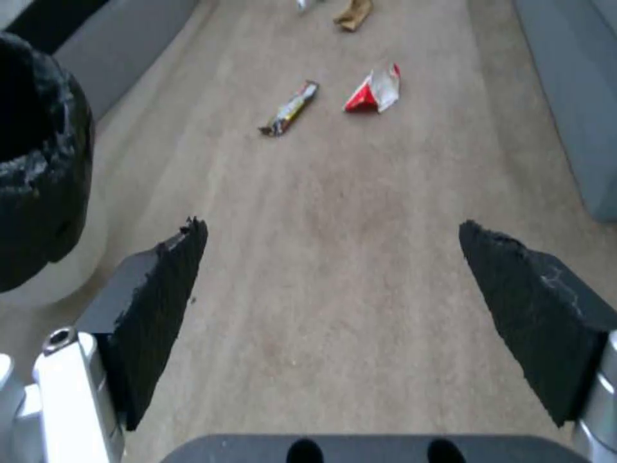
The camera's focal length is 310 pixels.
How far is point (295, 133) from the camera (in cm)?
77.5
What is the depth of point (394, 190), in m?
0.62
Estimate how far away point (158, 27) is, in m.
1.18
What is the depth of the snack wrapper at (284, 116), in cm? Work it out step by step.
True span ≈ 18.1 cm
Endpoints: (266, 135), (318, 84)
Apparent span = sqrt((318 - 266)^2 + (135 - 84)^2) = 73 px
Distance from the camera = focal length * true span / apparent span = 310 * 18.1 / 73 = 76.9 cm
